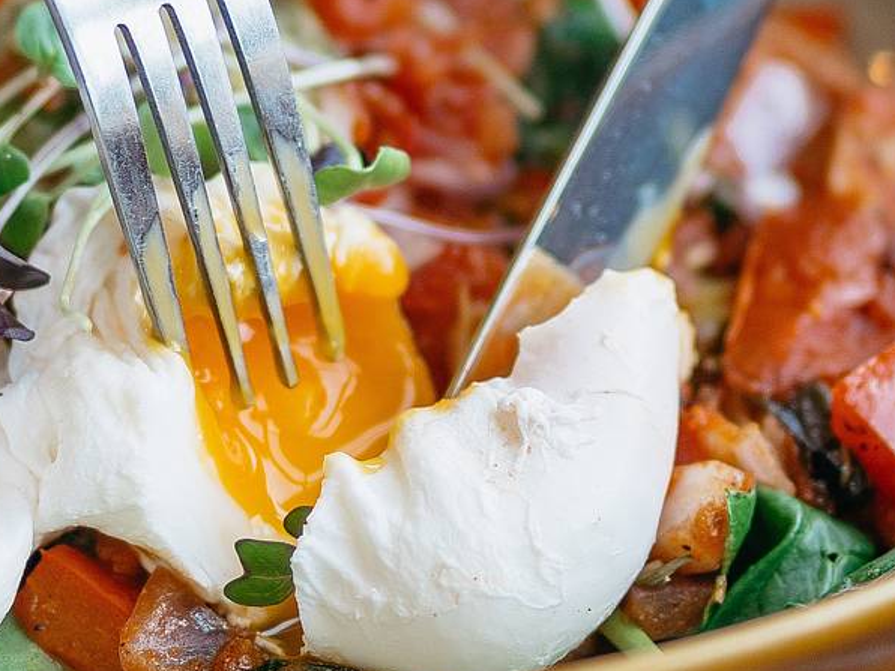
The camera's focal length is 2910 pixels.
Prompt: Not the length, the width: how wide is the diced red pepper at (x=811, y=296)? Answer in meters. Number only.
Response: 0.019

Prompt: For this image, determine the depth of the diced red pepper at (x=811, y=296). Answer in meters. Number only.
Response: 0.331

